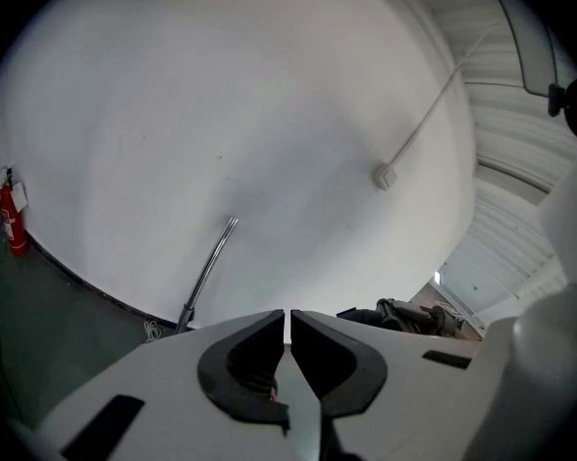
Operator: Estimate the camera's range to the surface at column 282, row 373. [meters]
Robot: 0.861 meters
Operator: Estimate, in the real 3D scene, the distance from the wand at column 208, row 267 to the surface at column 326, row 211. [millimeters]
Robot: 481 millimeters
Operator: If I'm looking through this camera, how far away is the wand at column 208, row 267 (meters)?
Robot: 0.439 meters
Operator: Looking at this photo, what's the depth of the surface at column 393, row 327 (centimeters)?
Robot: 17.0 centimeters
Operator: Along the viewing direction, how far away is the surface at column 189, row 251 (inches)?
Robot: 19.8 inches
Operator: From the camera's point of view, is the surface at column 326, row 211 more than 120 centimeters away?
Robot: No
